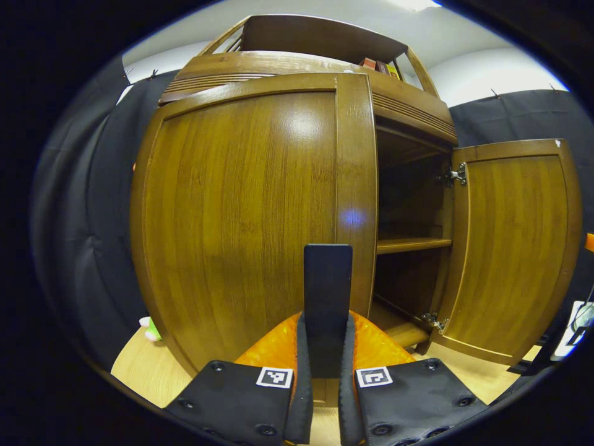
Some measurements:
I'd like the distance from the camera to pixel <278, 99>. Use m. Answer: about 0.152 meters
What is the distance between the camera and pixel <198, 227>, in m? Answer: about 0.158 meters
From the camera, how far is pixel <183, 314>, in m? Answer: about 0.161 meters
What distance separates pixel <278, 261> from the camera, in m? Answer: about 0.162 meters
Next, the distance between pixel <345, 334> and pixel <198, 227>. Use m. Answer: about 0.146 meters
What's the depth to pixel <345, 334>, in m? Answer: about 0.094 meters
